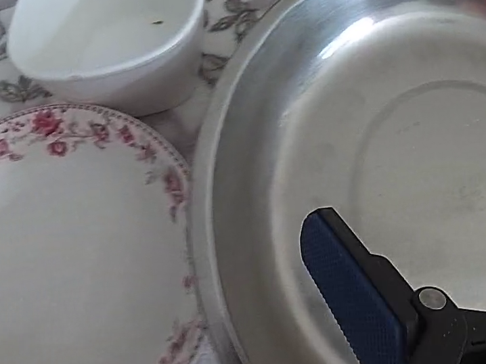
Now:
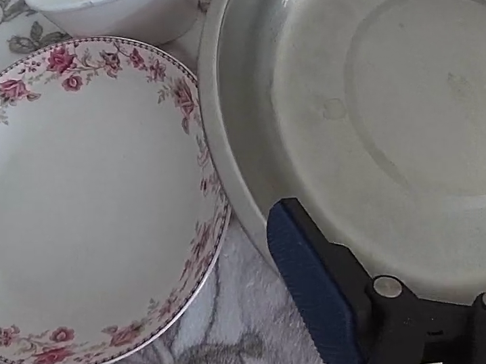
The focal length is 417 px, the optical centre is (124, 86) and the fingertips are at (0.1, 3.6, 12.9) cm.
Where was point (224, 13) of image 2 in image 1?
[231, 95]
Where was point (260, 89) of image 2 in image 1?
[258, 183]
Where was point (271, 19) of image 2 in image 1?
[280, 105]
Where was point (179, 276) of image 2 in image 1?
out of view
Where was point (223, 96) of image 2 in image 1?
[216, 188]
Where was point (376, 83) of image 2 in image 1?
[383, 188]
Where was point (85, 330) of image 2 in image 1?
out of view
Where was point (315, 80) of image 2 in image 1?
[318, 179]
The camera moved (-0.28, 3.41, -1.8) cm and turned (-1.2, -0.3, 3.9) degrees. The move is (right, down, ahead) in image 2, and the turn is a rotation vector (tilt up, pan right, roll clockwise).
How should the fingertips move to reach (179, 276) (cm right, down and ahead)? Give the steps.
Match in image 1: out of view, so can't triangulate
Depth ~ 16.5 cm
Right of the camera ~ 2.4 cm
Down from the camera ~ 8.1 cm
From the fingertips = (right, down, depth) - fingertips = (2.4, 8.1, 16.5) - (0.1, 3.6, 12.9) = (2.3, 4.5, 3.6) cm
Between the fingers? no
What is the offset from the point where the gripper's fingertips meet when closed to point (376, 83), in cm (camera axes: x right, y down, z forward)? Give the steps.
Match in image 1: (383, 188)
Lens distortion: too large to triangulate
Depth ~ 15.9 cm
Right of the camera ~ 11.1 cm
Down from the camera ~ -0.1 cm
From the fingertips = (right, down, depth) - fingertips = (11.1, -0.1, 15.9) - (0.1, 3.6, 12.9) = (11.0, -3.7, 3.0) cm
Between the fingers? no
